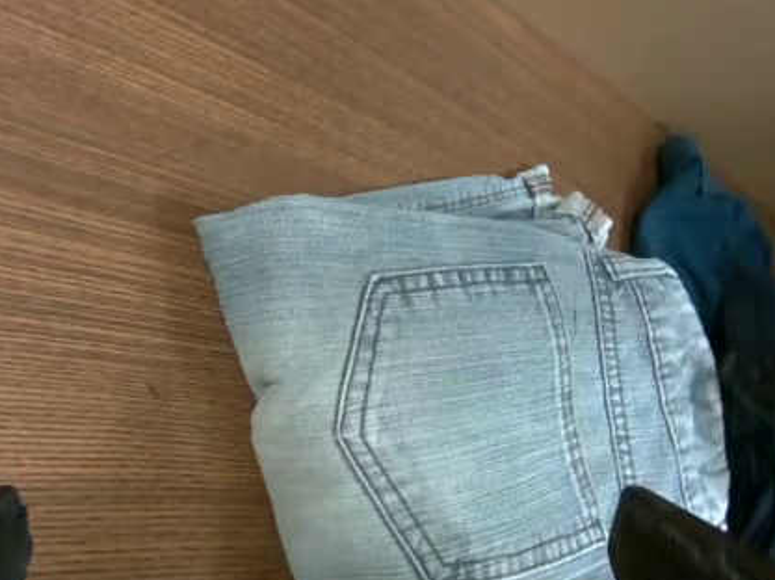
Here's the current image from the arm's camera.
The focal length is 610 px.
**Side offset from my fingertips to the jeans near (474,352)?**
right: 6.4 centimetres

**The jeans — depth?**
25.9 centimetres

